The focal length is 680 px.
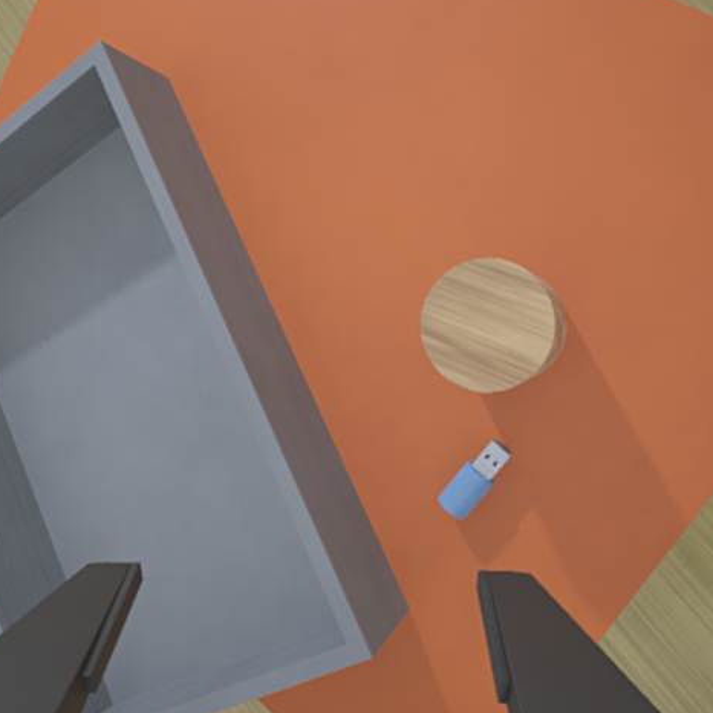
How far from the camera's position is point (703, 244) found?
0.220 metres

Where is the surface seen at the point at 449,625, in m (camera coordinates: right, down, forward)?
(0.035, 0.100, 0.257)

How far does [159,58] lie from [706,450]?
26.8 cm

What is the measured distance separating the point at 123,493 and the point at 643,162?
0.251 m

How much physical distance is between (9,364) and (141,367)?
0.078 meters

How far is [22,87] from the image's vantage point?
325 mm

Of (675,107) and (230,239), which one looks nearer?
(675,107)

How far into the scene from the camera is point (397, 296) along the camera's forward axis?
0.259 m

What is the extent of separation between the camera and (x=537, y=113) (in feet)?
0.779

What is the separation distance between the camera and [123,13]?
302 millimetres

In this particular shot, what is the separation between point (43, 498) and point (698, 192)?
30.5 centimetres

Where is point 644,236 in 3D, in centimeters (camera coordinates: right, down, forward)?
(9.7, -4.0, 22.7)

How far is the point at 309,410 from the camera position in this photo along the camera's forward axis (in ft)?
0.871

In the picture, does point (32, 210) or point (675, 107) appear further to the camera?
point (32, 210)

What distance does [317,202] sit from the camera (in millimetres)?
270

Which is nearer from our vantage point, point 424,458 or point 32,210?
point 424,458

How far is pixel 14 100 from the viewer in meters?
0.327
